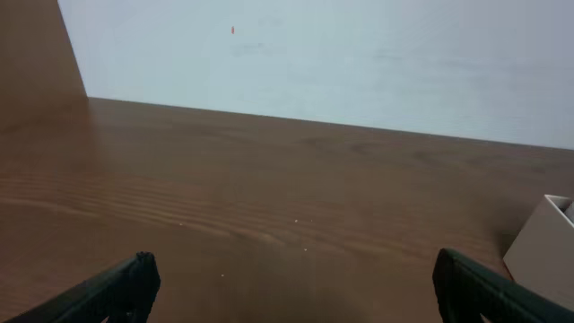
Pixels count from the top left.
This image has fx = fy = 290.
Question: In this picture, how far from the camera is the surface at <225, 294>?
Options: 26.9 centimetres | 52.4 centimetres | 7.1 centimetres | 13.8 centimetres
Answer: 26.9 centimetres

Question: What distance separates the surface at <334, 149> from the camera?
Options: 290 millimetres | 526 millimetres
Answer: 526 millimetres

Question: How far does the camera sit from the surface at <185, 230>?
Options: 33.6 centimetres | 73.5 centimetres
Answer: 33.6 centimetres

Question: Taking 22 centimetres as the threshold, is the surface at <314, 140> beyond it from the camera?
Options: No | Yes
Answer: Yes

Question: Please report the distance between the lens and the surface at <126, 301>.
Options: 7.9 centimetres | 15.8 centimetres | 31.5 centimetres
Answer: 7.9 centimetres

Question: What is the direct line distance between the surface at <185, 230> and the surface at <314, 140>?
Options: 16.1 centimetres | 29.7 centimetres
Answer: 29.7 centimetres

